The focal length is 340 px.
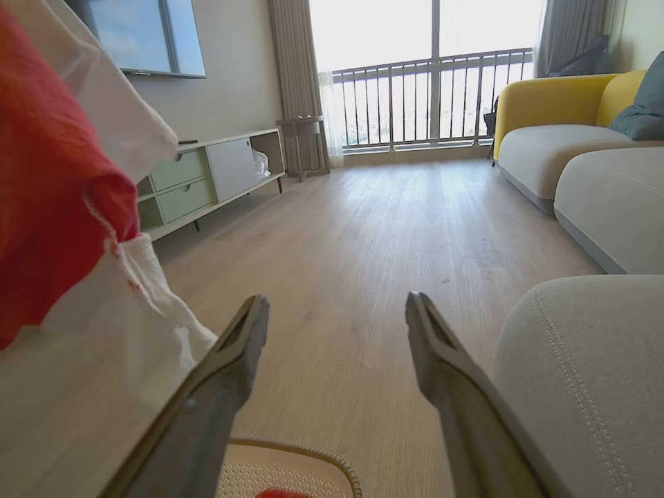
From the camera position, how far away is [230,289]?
1328mm

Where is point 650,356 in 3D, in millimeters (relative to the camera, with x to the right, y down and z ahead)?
(297, 100, 308)

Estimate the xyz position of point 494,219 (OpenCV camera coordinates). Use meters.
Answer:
(0.810, -0.145, 1.694)

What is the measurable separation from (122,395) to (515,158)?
2.202m

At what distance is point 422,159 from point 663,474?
11.411 ft

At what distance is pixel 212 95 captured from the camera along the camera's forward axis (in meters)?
2.492

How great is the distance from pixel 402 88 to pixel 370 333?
10.628ft

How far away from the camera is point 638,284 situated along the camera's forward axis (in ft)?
1.369

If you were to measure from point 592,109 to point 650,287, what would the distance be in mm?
2392

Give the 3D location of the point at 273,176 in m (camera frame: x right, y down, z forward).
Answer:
(-0.440, -0.551, 2.599)

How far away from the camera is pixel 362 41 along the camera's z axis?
11.475 ft

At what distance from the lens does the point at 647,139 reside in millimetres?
1379

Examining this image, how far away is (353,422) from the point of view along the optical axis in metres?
0.709

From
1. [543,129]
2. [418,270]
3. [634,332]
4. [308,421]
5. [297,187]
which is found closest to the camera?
[634,332]

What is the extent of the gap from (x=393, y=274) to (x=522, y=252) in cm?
52.3

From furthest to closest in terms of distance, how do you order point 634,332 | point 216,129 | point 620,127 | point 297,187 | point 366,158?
point 366,158, point 297,187, point 216,129, point 620,127, point 634,332

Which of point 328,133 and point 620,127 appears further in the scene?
point 328,133

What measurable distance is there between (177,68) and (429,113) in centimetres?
246.4

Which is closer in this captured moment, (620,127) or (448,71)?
(620,127)

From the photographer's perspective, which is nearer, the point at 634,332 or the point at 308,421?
the point at 634,332

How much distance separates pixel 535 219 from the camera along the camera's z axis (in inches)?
64.87

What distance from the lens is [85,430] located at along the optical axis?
0.768 meters

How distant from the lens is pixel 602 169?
110.7cm
